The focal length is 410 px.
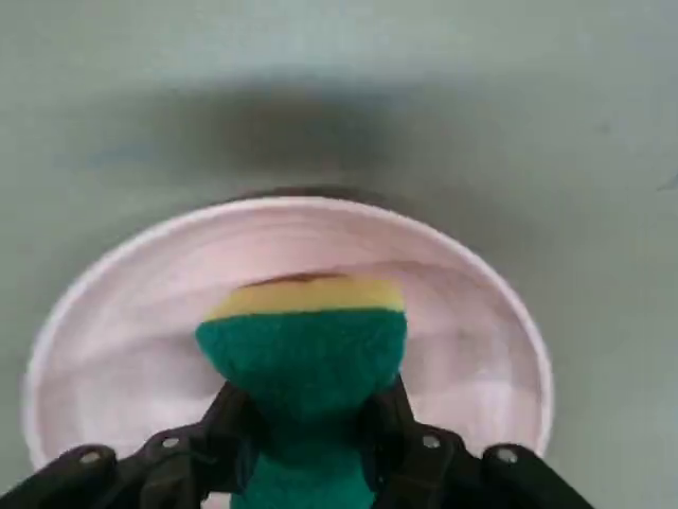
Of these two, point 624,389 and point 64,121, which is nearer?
point 64,121

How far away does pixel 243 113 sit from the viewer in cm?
13.9

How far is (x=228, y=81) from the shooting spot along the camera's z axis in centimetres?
13.5

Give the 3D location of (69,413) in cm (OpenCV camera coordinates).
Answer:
(-10.9, 6.2, 16.2)

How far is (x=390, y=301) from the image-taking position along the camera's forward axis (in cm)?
12.8

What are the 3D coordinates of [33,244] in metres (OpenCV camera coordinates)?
(-0.116, -0.005, 0.152)

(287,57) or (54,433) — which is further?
(54,433)

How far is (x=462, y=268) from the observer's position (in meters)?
0.146

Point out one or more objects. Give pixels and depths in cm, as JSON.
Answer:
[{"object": "plate", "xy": [118, 319], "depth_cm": 15.6}, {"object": "sponge", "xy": [302, 344], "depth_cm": 12.5}]

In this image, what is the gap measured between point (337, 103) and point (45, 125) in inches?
3.90

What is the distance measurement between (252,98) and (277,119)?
0.010 metres

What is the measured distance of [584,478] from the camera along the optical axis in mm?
208

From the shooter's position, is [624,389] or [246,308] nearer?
[246,308]

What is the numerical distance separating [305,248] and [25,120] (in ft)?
0.339

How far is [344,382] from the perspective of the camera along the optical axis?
126 mm

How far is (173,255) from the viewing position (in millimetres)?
146

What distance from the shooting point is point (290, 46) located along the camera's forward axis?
133mm
